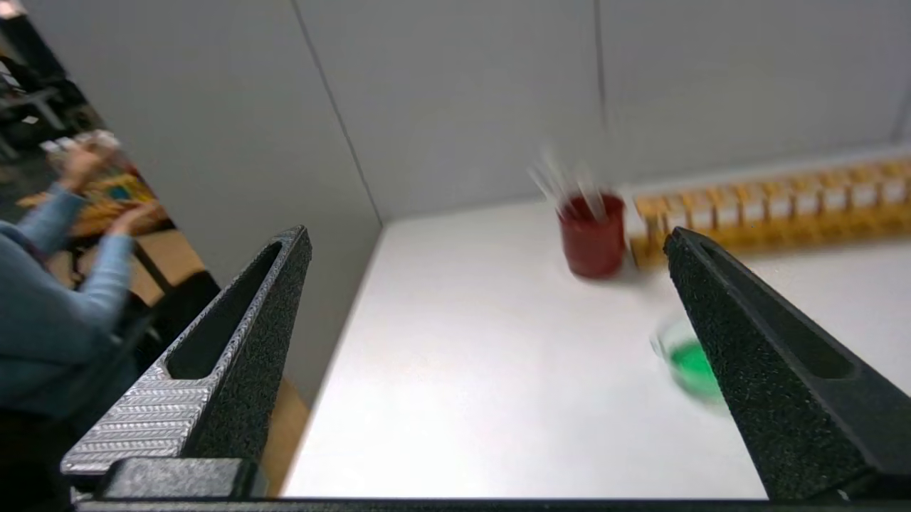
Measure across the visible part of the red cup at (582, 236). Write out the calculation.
Actual size ≈ 7.3 cm
Edges: (561, 237), (623, 235)
Apparent size = √((623 - 561)² + (237 - 235)²) = 62 px
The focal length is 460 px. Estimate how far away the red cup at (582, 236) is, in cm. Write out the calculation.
Distance from the camera = focal length · actual size / apparent size = 460 · 7.3 / 62 = 54.2 cm
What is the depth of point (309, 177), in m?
0.825
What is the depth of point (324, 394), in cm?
54.9
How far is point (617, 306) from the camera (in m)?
0.534
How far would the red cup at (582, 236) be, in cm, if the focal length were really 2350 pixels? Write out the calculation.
Distance from the camera = focal length · actual size / apparent size = 2350 · 7.3 / 62 = 276.7 cm
